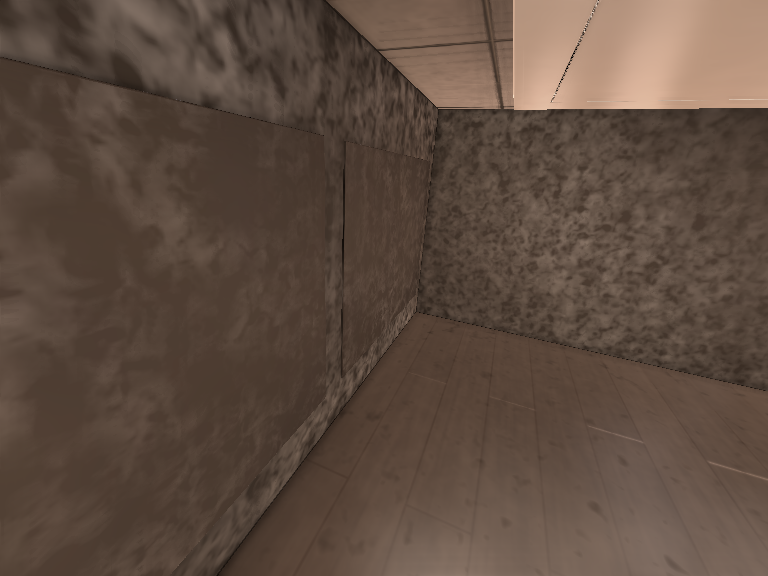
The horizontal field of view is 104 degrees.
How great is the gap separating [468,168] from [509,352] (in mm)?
787

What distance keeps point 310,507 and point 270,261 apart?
1.718ft

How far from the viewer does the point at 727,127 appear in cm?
94.4

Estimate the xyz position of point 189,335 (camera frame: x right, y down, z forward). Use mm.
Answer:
(-243, 59, 375)

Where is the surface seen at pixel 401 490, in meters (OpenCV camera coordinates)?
(0.039, 0.455, 0.675)

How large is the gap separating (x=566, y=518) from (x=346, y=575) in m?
0.47

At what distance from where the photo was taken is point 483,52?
0.65m

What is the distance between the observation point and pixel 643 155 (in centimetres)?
103.9

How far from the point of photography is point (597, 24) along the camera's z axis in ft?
0.70

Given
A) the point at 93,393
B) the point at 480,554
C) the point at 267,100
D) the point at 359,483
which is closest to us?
the point at 93,393

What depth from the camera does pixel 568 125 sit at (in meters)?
1.09

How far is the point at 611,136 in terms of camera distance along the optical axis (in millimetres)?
1055

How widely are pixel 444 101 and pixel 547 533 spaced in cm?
128.4

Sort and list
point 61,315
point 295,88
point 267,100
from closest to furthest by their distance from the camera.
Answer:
point 61,315 → point 267,100 → point 295,88

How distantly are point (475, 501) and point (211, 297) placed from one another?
68.2 centimetres

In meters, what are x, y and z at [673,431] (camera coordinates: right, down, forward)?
(0.862, 0.427, 0.894)

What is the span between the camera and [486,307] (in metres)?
1.41

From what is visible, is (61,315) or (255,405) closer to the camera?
(61,315)

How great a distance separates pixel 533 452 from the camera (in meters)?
0.79

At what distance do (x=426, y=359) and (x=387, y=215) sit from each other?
1.889 ft

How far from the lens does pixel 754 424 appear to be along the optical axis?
3.095 feet

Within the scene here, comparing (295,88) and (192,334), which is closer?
(192,334)

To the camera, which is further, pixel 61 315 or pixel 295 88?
pixel 295 88
